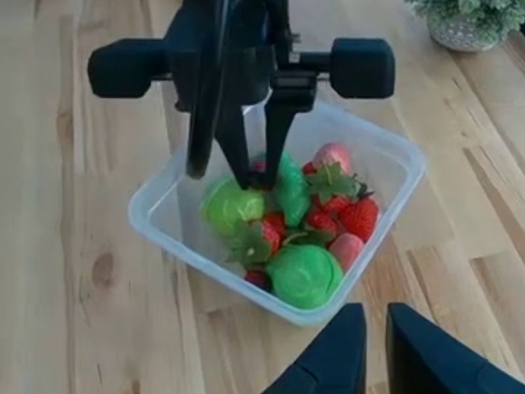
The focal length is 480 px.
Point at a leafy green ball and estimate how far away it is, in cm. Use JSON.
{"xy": [302, 274], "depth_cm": 33.8}
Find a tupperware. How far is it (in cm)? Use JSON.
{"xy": [399, 167], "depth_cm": 38.9}
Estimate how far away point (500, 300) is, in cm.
38.4
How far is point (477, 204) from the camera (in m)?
0.43
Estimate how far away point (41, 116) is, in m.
0.48
